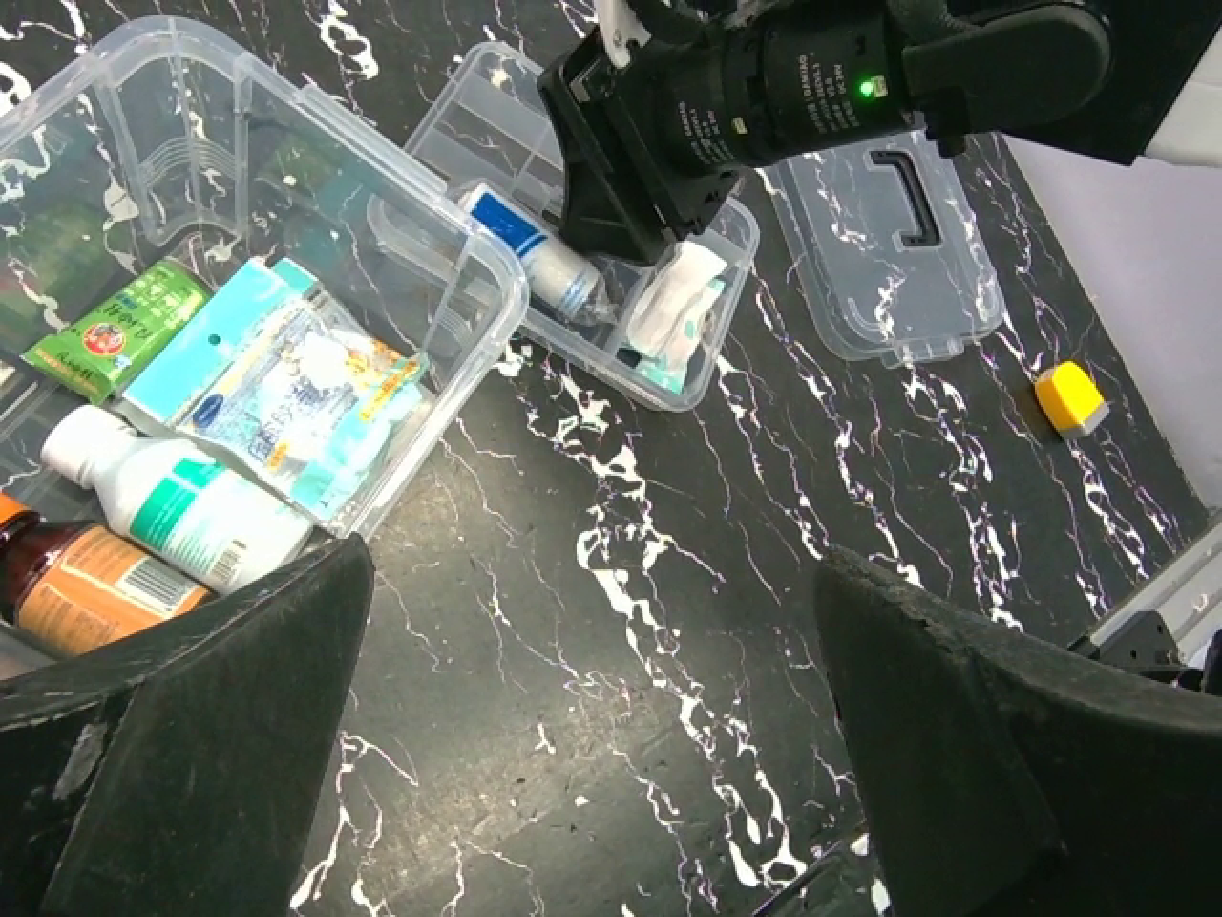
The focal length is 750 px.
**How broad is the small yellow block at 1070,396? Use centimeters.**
Something like 5 cm.

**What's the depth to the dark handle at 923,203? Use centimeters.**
The dark handle at 923,203 sits about 58 cm away.

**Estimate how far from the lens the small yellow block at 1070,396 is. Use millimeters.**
It's 562 mm away.

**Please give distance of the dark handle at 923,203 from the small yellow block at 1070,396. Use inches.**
Roughly 7 in in a straight line.

